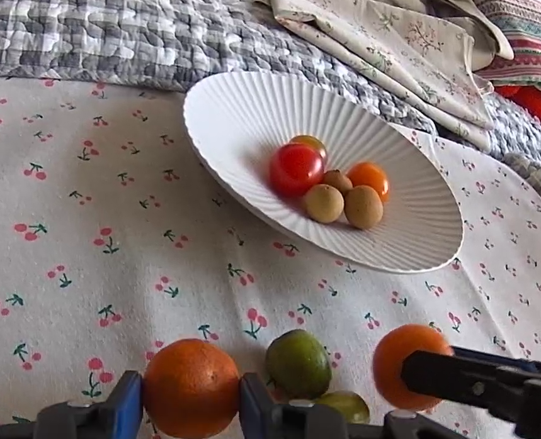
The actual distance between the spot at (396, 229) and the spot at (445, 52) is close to 41 cm.
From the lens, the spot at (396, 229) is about 32 cm away.
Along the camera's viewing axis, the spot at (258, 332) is 24 cm out.
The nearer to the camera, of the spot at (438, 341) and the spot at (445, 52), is the spot at (438, 341).
